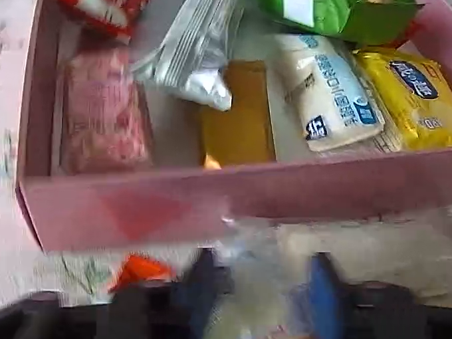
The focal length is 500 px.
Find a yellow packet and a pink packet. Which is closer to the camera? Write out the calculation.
Yellow packet: pixel (412, 89), depth ≈ 26.0 cm
Pink packet: pixel (106, 115), depth ≈ 20.2 cm
Compare the depths: 20.2 < 26.0
Closer: pink packet
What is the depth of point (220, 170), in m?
0.172
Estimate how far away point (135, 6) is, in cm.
27.7
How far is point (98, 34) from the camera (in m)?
0.247
